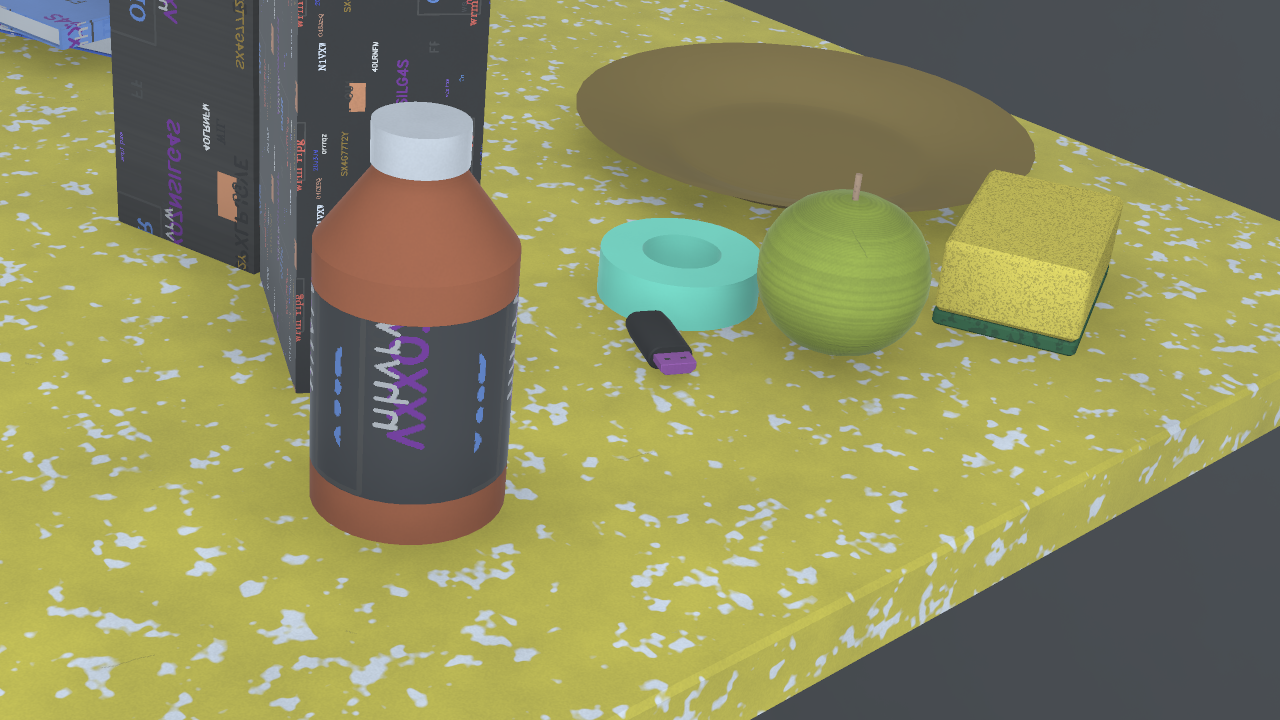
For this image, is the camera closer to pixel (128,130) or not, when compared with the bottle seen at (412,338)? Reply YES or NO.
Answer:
NO
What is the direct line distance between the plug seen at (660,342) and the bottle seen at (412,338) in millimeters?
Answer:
167mm
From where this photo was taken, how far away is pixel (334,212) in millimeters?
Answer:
565mm
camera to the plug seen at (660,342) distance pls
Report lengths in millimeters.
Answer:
703mm
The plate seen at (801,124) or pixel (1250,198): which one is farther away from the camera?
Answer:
pixel (1250,198)
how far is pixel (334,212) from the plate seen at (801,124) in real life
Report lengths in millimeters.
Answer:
416mm
